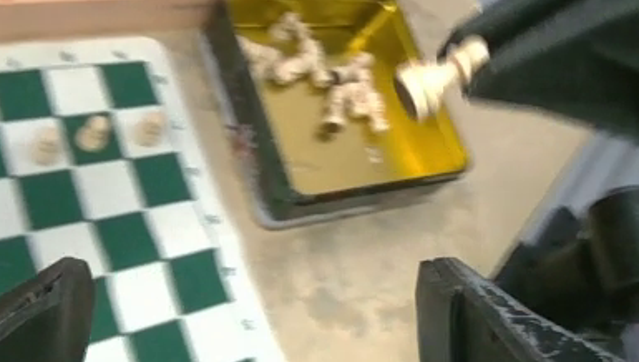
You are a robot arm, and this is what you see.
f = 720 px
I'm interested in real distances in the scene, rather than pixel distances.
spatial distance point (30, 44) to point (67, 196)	4.4 in
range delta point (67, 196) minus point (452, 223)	-6.3 in
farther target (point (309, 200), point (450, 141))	point (450, 141)
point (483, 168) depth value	25.3 in
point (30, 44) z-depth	18.4 in
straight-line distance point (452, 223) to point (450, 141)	2.7 in
